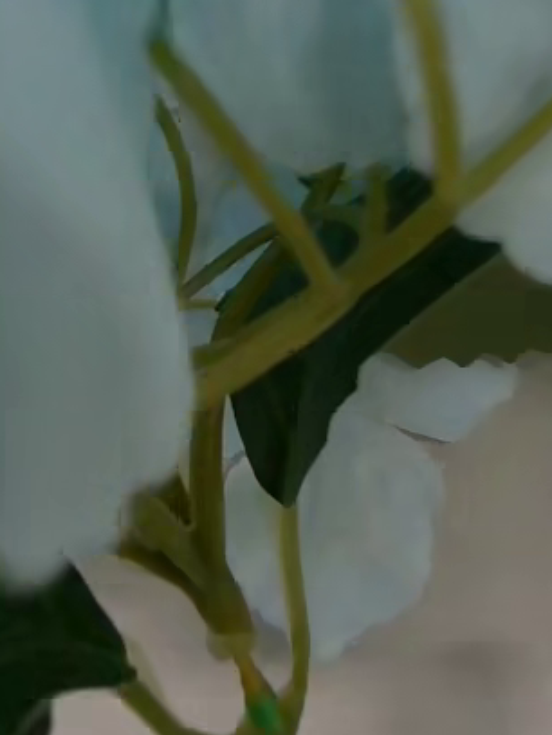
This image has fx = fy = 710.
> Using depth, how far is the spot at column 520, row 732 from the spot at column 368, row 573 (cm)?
4cm
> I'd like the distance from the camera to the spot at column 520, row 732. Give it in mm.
124mm
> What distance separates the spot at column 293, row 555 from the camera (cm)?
12cm
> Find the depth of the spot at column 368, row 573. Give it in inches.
5in
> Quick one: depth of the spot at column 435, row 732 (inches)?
5in
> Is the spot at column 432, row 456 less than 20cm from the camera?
yep
